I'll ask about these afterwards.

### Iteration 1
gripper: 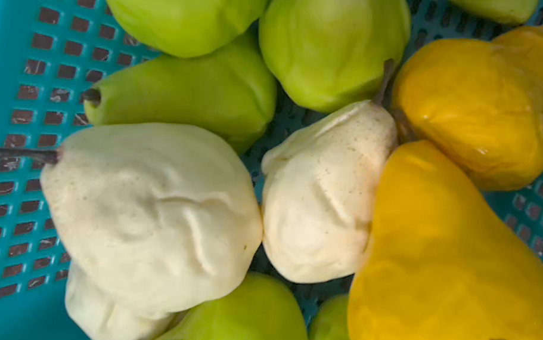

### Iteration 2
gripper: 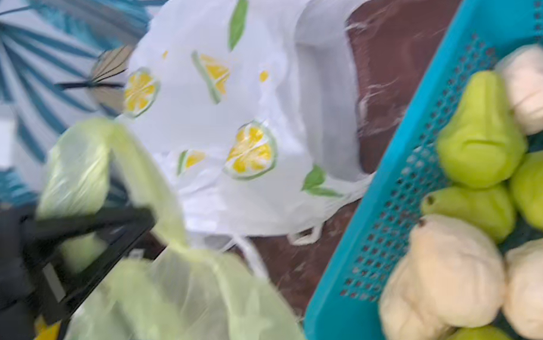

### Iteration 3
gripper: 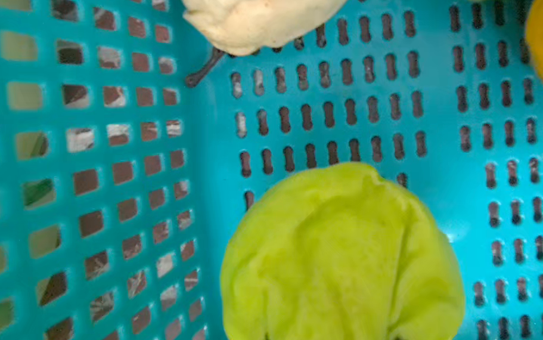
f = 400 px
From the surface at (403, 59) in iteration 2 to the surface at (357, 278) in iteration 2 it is 25 cm.
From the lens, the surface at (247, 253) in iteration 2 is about 51 cm away.
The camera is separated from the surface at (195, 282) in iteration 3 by 16 cm.
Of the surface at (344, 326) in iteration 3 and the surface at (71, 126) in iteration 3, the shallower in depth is the surface at (344, 326) in iteration 3.
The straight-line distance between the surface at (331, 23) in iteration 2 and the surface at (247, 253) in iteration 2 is 29 cm.
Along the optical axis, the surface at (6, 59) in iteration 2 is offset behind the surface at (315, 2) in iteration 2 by 27 cm.
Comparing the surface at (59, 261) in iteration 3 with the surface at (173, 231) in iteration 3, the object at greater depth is the surface at (173, 231) in iteration 3.
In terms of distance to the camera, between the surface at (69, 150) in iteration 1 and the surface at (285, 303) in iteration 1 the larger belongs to the surface at (285, 303) in iteration 1.
